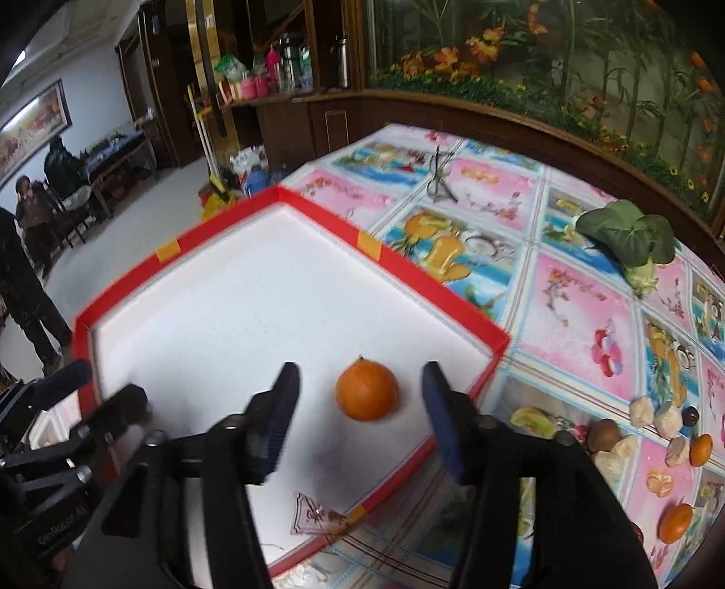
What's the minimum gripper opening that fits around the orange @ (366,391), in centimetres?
3.2
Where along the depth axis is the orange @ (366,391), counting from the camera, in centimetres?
13.2
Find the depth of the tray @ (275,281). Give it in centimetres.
21.1
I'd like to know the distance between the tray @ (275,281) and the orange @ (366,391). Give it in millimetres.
120
